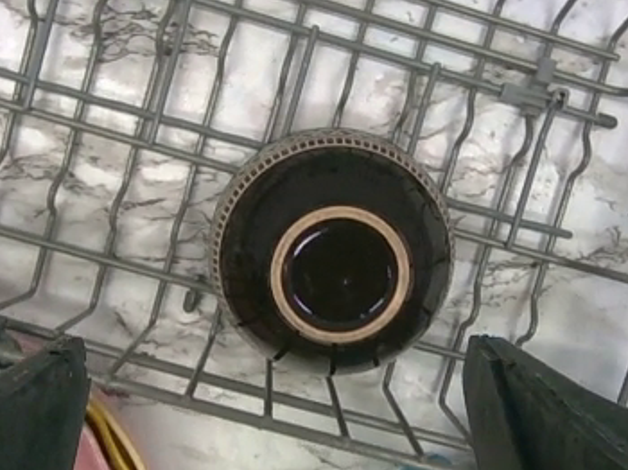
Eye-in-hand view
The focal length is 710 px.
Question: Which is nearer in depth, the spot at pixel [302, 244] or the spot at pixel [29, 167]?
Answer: the spot at pixel [302, 244]

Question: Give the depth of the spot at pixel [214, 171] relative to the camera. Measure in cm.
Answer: 33.5 cm

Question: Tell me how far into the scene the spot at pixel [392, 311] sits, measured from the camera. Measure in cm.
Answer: 27.3 cm

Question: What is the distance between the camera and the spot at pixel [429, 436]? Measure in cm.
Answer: 35.0 cm

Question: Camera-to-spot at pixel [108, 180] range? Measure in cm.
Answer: 33.3 cm

